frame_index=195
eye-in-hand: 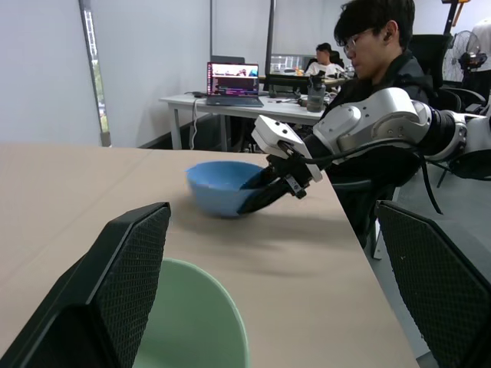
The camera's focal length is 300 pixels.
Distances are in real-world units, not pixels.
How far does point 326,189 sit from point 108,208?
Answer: 14.0 inches
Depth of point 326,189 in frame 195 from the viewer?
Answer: 20.6 inches
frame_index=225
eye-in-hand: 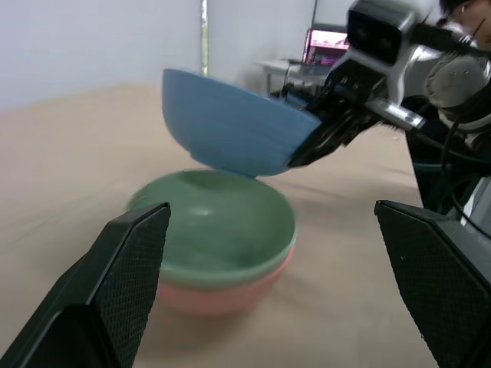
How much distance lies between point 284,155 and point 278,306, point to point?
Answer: 4.8 inches
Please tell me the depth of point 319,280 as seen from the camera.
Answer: 10.4 inches
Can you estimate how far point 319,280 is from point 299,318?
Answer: 1.7 inches
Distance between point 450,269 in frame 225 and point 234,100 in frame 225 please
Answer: 6.9 inches
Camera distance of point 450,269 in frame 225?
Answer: 2.6 inches
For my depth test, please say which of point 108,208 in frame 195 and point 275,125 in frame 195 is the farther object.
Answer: point 108,208 in frame 195
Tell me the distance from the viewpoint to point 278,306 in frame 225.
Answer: 9.5 inches
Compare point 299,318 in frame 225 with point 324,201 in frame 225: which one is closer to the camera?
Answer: point 299,318 in frame 225
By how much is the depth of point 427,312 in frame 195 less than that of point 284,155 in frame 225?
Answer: 6.7 inches
